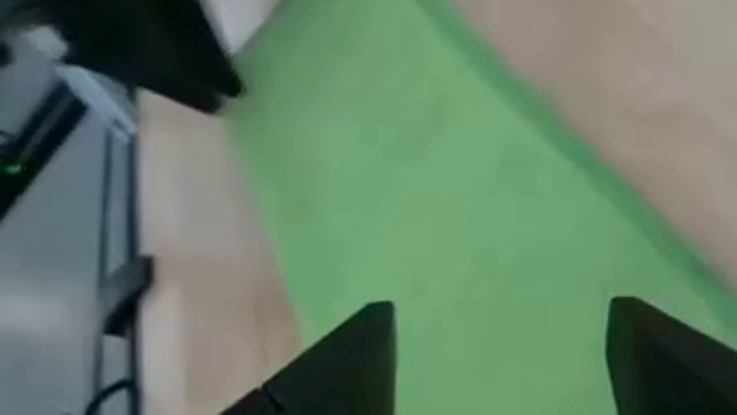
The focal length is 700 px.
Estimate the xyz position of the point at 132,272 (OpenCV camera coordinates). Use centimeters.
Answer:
(-15.7, 4.3, 48.3)

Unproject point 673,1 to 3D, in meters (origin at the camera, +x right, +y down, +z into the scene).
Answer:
(0.115, -0.078, 0.252)

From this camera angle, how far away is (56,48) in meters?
0.345

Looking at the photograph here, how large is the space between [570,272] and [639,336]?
16.1cm

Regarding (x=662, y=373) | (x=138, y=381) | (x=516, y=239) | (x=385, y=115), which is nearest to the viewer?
(x=662, y=373)

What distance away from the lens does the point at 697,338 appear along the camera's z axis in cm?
8.6

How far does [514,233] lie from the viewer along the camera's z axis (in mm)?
268

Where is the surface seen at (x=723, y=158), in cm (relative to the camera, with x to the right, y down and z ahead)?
(11.6, -1.6, 21.7)

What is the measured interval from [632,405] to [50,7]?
11.98 inches

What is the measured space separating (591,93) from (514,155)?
0.040 metres

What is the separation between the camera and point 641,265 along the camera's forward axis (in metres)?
0.225

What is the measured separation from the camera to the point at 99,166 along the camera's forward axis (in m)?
0.621

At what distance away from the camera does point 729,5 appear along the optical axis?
23.4cm

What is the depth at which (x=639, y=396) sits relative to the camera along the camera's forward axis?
89mm

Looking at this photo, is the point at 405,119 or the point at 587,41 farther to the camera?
the point at 405,119

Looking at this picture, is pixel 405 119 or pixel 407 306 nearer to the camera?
pixel 407 306

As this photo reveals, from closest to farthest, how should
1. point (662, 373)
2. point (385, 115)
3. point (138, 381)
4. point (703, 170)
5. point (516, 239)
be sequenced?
1. point (662, 373)
2. point (703, 170)
3. point (516, 239)
4. point (385, 115)
5. point (138, 381)

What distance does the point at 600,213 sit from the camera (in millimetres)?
243

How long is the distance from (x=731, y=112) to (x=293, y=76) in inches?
10.92

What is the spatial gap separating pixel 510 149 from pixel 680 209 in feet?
0.266

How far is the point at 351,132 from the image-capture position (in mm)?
371

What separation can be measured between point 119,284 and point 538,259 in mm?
329

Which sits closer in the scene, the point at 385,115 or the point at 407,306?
the point at 407,306
